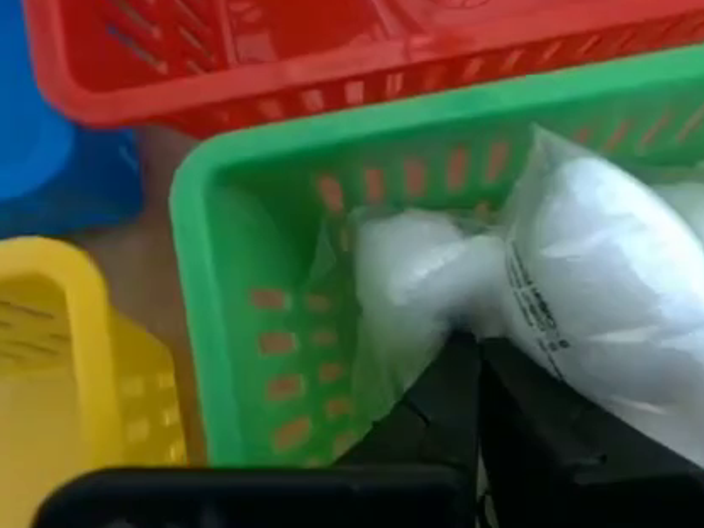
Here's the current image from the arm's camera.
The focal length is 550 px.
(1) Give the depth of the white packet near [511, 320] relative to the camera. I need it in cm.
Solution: 9cm, roughly.
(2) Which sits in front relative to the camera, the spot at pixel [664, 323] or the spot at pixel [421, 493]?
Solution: That's the spot at pixel [421, 493].
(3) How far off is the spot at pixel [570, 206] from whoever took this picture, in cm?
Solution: The depth is 7cm.
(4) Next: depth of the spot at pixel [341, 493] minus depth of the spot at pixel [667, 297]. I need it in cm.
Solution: Estimated -3cm.
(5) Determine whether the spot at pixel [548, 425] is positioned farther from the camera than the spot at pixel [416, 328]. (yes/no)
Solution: No.
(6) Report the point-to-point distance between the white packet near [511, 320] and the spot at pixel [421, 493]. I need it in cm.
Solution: That's roughly 6cm.
